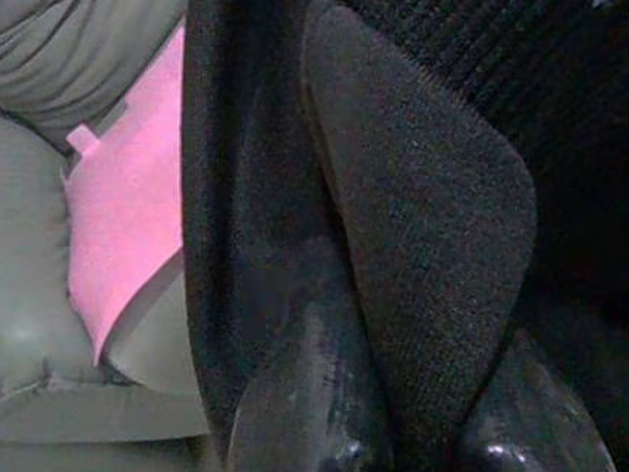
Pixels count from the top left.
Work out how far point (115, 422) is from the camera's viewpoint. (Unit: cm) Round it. 84 cm
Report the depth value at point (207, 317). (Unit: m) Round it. 0.11 m
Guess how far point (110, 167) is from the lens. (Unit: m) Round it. 0.86 m
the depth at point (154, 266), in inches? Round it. 28 in
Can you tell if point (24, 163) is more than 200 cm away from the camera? no
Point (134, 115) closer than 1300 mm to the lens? yes
